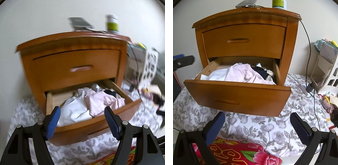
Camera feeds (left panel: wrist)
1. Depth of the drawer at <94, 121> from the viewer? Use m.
The drawer at <94, 121> sits about 0.191 metres away.
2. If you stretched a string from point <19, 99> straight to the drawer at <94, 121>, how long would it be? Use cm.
88.0 centimetres or so.
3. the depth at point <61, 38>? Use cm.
I'd say 20.2 centimetres.
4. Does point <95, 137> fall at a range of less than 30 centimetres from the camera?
no
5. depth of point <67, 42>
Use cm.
I'd say 23.3 centimetres.
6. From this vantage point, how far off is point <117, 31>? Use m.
Depth: 0.261 metres.
